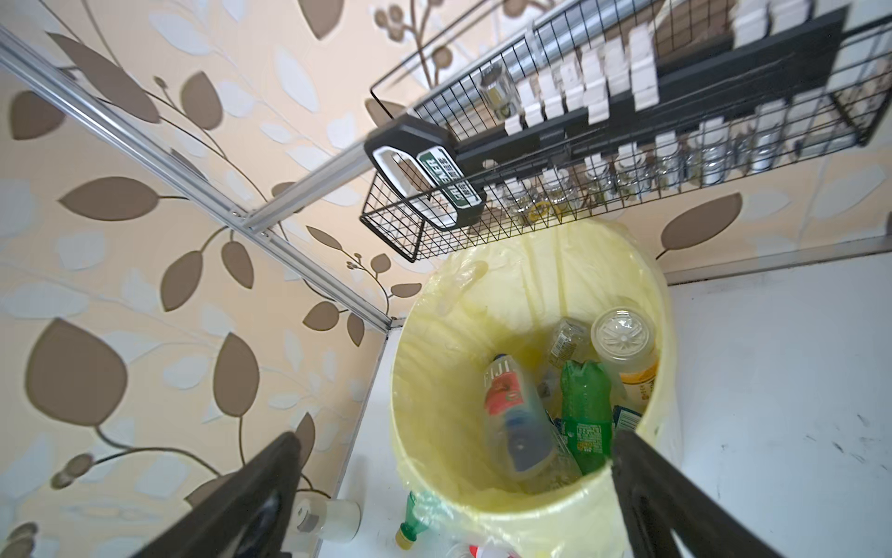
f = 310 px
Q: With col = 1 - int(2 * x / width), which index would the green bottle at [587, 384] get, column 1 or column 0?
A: column 0
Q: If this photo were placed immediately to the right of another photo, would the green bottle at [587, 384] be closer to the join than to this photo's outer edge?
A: no
